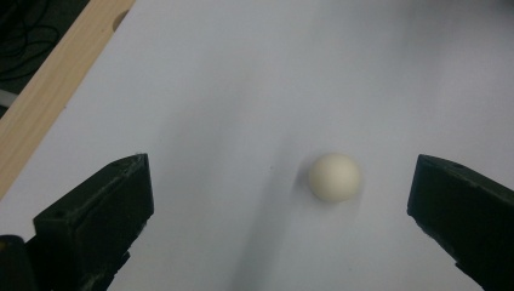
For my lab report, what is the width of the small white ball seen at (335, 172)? That'd be about 3.9 cm.
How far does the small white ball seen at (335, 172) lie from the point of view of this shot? About 20.1 cm from the camera.
